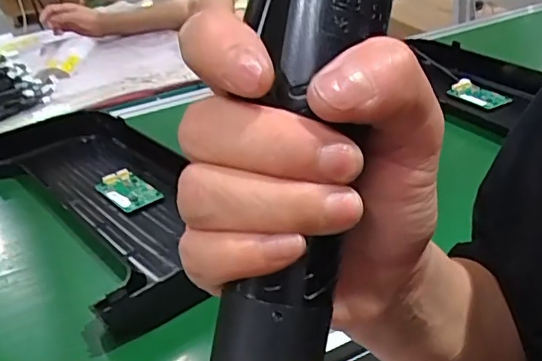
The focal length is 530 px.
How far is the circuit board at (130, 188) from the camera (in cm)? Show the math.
Endpoints: (106, 175), (148, 207)
True size ≈ 6.5 cm
Apparent size = √((148 - 106)² + (207 - 175)²) = 53 px
Distance from the camera = focal length × true size / apparent size = 530 × 6.5 / 53 = 65.0 cm
